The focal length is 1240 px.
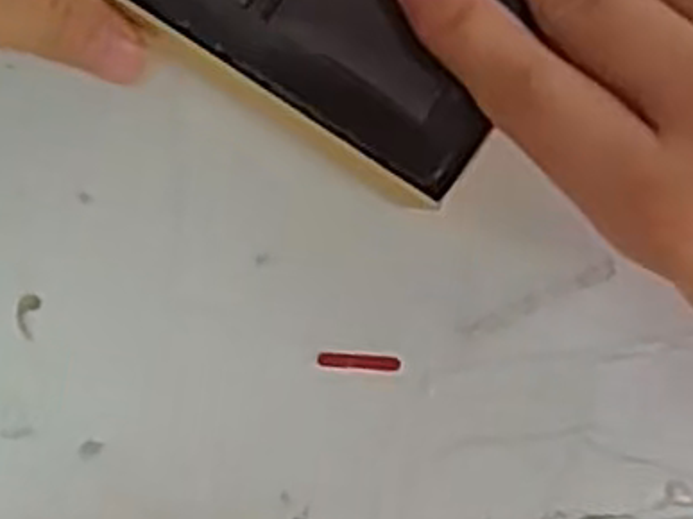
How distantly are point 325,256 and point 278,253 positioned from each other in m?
0.010

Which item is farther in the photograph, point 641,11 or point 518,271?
point 518,271

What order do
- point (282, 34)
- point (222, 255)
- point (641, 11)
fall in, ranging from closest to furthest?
point (641, 11)
point (282, 34)
point (222, 255)

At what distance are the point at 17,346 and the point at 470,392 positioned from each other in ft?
0.335

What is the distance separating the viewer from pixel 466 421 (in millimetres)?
287

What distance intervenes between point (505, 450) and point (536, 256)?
0.148 feet

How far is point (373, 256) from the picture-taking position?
278mm

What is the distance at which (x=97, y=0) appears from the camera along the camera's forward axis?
23.7 centimetres

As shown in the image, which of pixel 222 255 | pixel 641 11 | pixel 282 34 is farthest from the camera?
pixel 222 255

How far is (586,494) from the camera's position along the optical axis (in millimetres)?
295

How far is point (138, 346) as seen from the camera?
0.891ft

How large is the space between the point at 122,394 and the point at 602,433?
11.2 centimetres

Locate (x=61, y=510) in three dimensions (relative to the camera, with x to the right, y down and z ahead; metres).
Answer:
(-0.062, 0.054, 0.270)

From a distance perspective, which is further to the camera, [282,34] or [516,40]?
[282,34]

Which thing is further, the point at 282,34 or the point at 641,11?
the point at 282,34

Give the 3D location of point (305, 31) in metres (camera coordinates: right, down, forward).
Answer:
(-0.008, -0.046, 0.248)

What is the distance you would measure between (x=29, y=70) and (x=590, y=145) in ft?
0.400

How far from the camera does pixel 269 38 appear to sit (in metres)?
0.246

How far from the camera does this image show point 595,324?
0.958ft

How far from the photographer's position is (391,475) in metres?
0.284

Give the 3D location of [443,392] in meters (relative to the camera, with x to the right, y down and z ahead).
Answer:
(0.022, 0.030, 0.286)

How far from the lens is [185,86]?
0.265 metres

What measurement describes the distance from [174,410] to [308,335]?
0.034 metres
